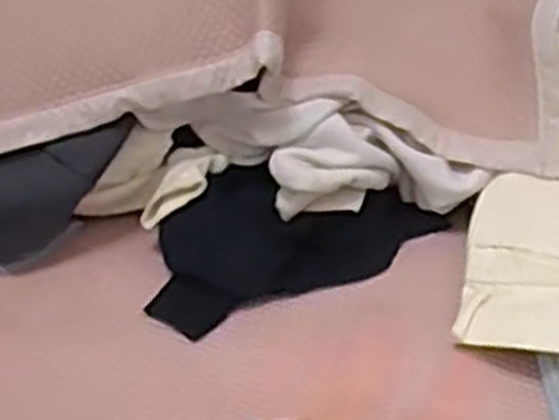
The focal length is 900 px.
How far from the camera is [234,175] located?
0.876 meters

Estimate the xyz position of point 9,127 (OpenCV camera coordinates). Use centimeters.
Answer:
(-23.5, -7.2, 80.1)

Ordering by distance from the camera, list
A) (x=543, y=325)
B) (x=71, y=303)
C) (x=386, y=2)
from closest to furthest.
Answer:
(x=543, y=325) → (x=71, y=303) → (x=386, y=2)

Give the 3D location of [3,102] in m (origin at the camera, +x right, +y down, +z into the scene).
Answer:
(-0.242, -0.095, 0.808)

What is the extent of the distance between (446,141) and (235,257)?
8.73 inches

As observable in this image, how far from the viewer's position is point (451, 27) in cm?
90.9

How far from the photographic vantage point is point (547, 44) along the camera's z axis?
2.692ft

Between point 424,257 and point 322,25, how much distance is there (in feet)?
0.810

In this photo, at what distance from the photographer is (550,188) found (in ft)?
2.631

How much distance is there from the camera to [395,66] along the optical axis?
0.891 metres

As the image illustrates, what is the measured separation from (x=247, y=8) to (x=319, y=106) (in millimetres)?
108

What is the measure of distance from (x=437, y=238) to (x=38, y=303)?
1.222 feet

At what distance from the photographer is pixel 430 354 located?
73.9 centimetres

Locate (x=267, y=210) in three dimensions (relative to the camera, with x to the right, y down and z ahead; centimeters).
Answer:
(-1.1, 0.1, 85.1)

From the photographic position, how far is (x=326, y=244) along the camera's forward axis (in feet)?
2.725

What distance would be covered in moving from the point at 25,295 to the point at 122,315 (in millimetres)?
101

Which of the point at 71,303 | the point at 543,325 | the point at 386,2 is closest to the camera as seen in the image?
the point at 543,325

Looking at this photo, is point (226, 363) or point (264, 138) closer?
point (226, 363)

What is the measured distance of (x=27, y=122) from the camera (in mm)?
803

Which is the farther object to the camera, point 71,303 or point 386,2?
point 386,2

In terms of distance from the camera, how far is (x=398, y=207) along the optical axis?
2.867ft

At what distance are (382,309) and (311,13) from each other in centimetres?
29.8

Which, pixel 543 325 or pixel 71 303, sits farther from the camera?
pixel 71 303
